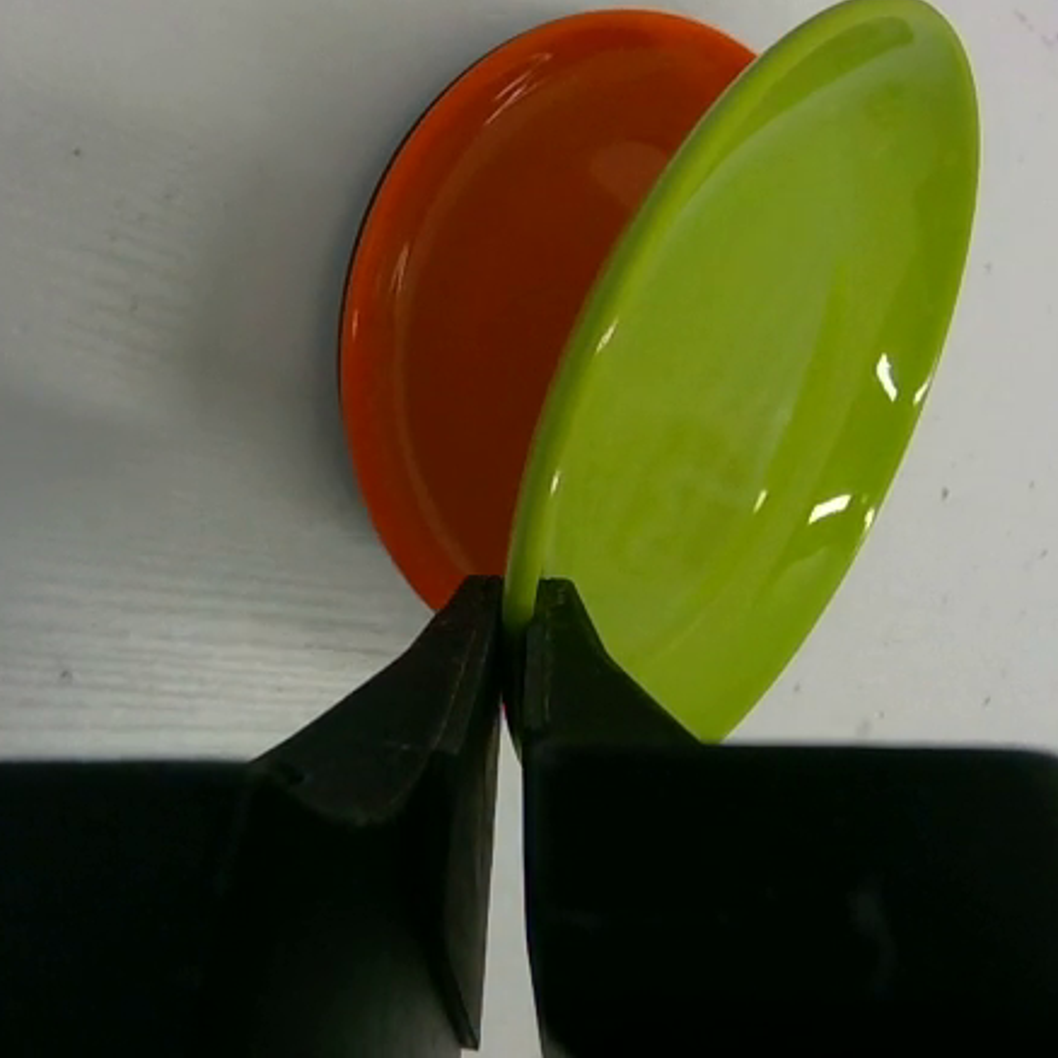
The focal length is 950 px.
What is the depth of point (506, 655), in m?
0.11
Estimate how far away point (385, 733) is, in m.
0.08
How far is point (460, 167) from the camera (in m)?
0.18
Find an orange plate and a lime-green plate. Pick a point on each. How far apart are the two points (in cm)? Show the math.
Orange plate: pixel (477, 288), depth ≈ 19.3 cm
Lime-green plate: pixel (776, 361), depth ≈ 20.0 cm
Offset across the image ≈ 6.4 cm
Depth offset = 20.0 - 19.3 = 0.7 cm
Straight-line distance = √(offset across the image² + depth offset²) = √(6.4² + 0.7²) = 6.4 cm
